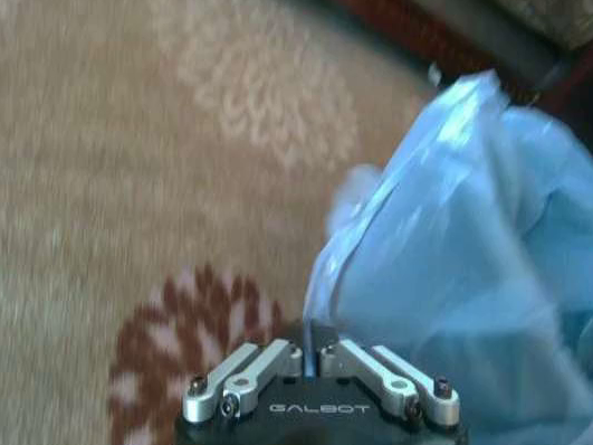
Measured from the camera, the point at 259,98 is 0.637 metres away.
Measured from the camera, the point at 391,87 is 0.987 metres away.
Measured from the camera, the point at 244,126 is 0.576 metres away.
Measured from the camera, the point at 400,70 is 1.080 metres away.
